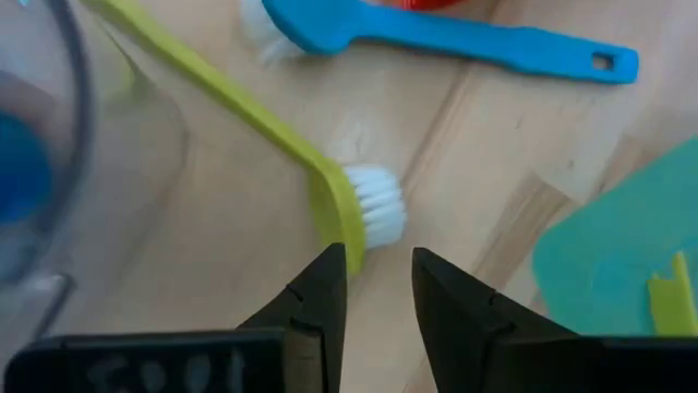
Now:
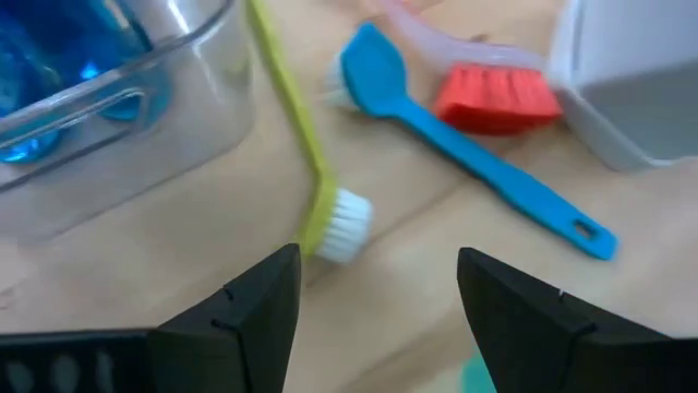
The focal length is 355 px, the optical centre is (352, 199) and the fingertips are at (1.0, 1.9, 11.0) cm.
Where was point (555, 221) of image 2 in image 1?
[572, 67]
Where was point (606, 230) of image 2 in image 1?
[626, 49]
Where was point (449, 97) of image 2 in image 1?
out of view
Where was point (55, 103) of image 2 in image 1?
out of view
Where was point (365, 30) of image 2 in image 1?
out of view
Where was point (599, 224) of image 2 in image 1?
[616, 46]
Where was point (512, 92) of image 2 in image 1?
out of view
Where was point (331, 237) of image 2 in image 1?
[372, 225]
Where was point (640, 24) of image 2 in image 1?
out of view
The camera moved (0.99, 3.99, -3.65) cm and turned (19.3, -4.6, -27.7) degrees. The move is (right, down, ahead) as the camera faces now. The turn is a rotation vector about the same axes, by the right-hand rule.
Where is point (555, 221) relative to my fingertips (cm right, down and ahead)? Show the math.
Match in image 1: (572, 67)
Lens distortion: small
Without the rotation = (572, 67) rotated by (-19.3, 4.6, 27.7) degrees = (618, 311)
Disparity in y = 311 − 221 = 90 px
Pixels from centre = 311 − 199 = 112 px
Depth = (focal length × move down − pixels from centre × move ahead) ÷ disparity = (355 × 3.99 − 112 × (-3.65)) ÷ 90 = (1416.45 − (-408.8)) ÷ 90 = 1825.25 ÷ 90 = 20.3 cm
Right of the camera ≈ 11.8 cm
Down from the camera ≈ 1.2 cm
Offset = (right, down, depth) − fingertips = (11.8, 1.2, 20.3) − (1.0, 1.9, 11.0) = (10.8, -0.7, 9.3) cm
Between the fingers? no
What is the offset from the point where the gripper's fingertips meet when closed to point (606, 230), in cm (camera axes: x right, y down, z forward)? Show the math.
Match in image 1: (626, 49)
Lens distortion: small
Without the rotation = (626, 49) rotated by (-19.3, 4.6, 27.7) degrees = (680, 321)
Disparity in y = 321 − 230 = 91 px
Pixels from centre = 321 − 199 = 122 px
Depth = (focal length × move down − pixels from centre × move ahead) ÷ disparity = (355 × 3.99 − 122 × (-3.65)) ÷ 91 = (1416.45 − (-445.3)) ÷ 91 = 1861.75 ÷ 91 = 20.5 cm
Right of the camera ≈ 15.0 cm
Down from the camera ≈ 1.8 cm
Offset = (right, down, depth) − fingertips = (15.0, 1.8, 20.5) − (1.0, 1.9, 11.0) = (14.0, -0.1, 9.5) cm
Between the fingers? no
